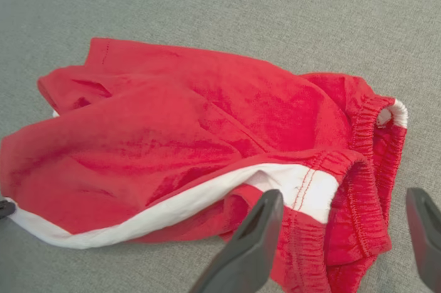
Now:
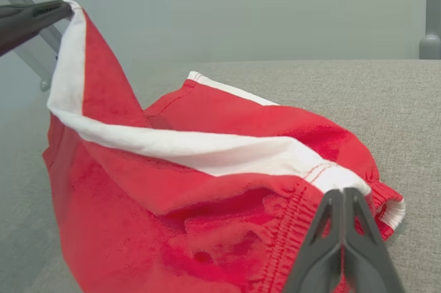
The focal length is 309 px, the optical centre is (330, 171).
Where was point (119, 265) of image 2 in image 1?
[255, 143]
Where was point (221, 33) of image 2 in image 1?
out of view
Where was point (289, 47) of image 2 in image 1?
out of view
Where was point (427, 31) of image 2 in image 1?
out of view
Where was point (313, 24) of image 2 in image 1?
out of view
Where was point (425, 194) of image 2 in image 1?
out of view
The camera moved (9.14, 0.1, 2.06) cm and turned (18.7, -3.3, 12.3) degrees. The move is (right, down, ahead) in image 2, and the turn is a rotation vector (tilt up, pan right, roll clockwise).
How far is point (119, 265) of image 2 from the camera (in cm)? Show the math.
In image 1: (255, 143)
Lens distortion: small
Without the rotation = (255, 143) rotated by (-18.7, 3.3, -12.3) degrees = (278, 260)
Disparity in x = 278 − 119 = 159 px
Pixels from centre = 278 − 330 = -52 px
Depth = (focal length × move right − pixels from centre × move ahead) ÷ disparity = (309 × 9.14 − (-52) × 2.06) ÷ 159 = (2824.26 − (-107.12)) ÷ 159 = 2931.38 ÷ 159 = 18.4 cm
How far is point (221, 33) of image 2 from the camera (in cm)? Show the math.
In image 1: out of view, so can't triangulate
Estimated depth ≈ 68.8 cm
